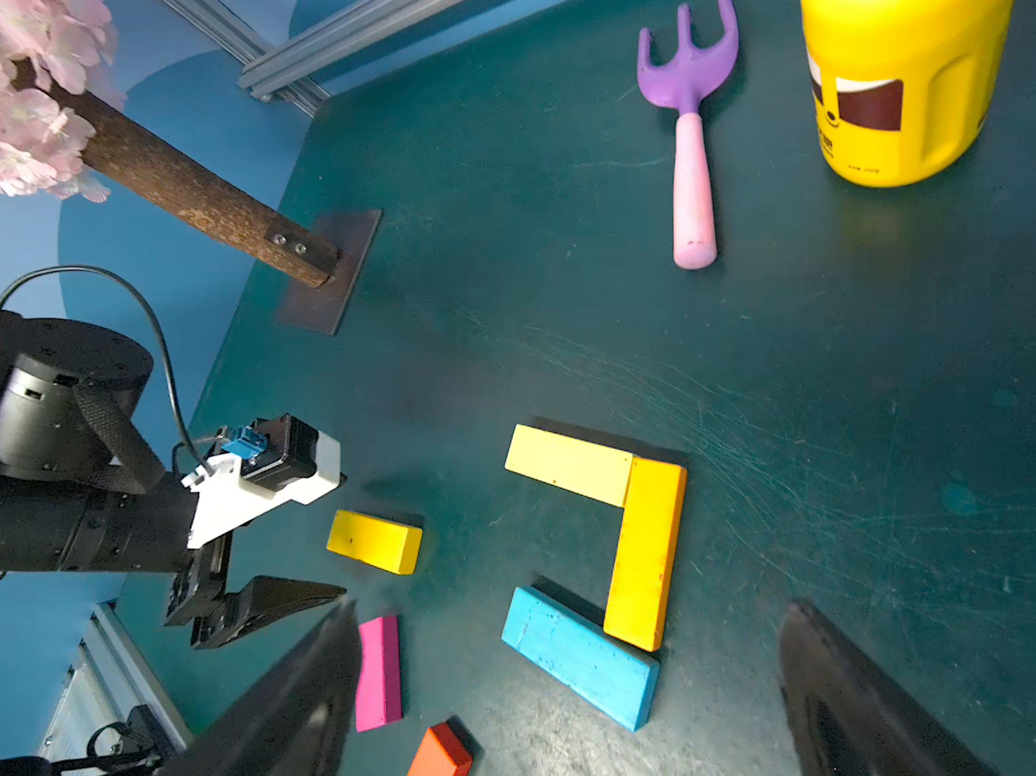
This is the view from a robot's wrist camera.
1. Please, the length of the teal block at (609,671)? Use a full sentence.
A ruler laid along the teal block at (609,671) would read about 4 inches.
2. 3 inches: is the teal block at (609,671) wider than that?
nope
3. In terms of depth, which comes first from the camera: the long yellow block at (377,541) or the orange block at (438,772)? Use a full sentence.
The long yellow block at (377,541) and the orange block at (438,772) differ in depth, and the closer of them is the orange block.
4. I need the actual distance from the teal block at (609,671) to the orange block at (438,772), not the on-screen one. Use a full sentence.
The estimated distance from the orange block at (438,772) to the teal block at (609,671) is 5 inches.
